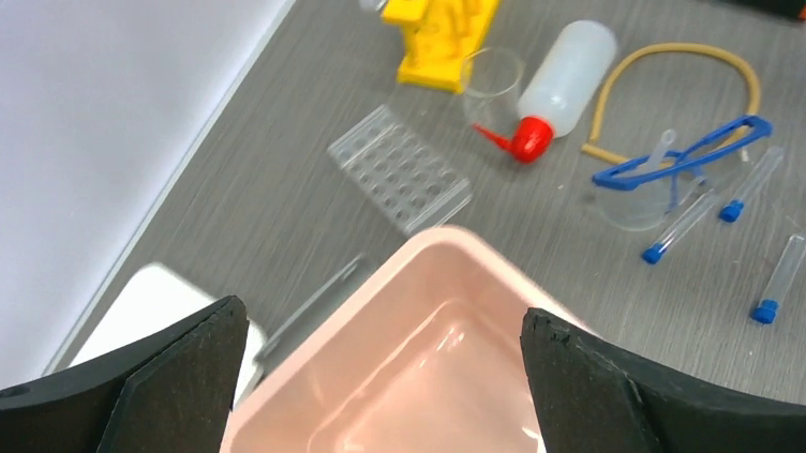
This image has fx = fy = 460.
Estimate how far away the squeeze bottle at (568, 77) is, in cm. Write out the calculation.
Actual size ≈ 14.9 cm
Edges: (503, 149), (610, 32)
Size in pixels = √((610 - 503)² + (149 - 32)²) = 159 px
Depth = focal length · actual size / size in pixels = 460 · 14.9 / 159 = 43.1 cm
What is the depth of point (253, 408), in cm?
28.1
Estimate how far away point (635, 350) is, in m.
0.38
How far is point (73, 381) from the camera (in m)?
0.08
